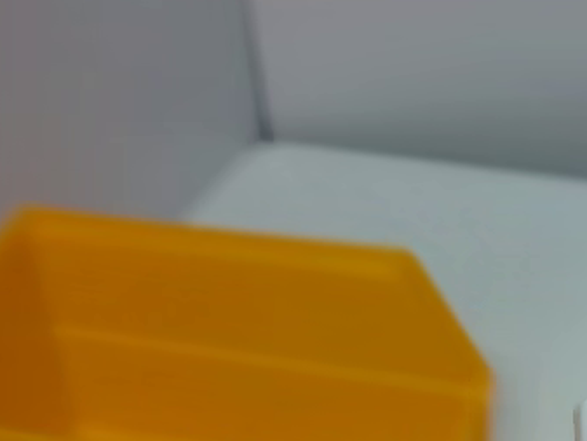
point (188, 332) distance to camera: 19.4 inches.
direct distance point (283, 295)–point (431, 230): 9.4 inches.
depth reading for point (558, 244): 25.9 inches.
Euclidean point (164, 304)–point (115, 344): 1.5 inches.
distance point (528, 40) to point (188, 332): 14.6 inches.
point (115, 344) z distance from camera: 20.1 inches.
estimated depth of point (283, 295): 18.4 inches.
